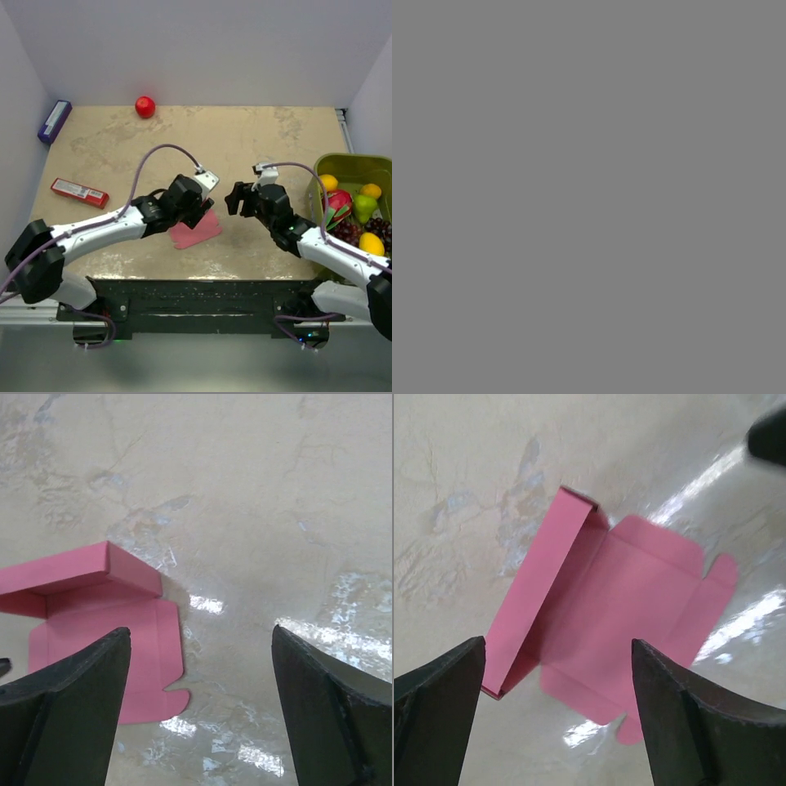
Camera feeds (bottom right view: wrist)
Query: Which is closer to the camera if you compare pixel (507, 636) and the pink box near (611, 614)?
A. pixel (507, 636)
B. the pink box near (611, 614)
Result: A. pixel (507, 636)
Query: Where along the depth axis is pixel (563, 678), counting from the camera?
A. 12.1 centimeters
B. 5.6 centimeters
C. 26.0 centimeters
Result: C. 26.0 centimeters
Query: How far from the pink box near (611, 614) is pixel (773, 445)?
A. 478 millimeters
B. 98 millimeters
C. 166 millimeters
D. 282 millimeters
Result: C. 166 millimeters
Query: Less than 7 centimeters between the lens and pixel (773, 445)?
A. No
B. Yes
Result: A. No
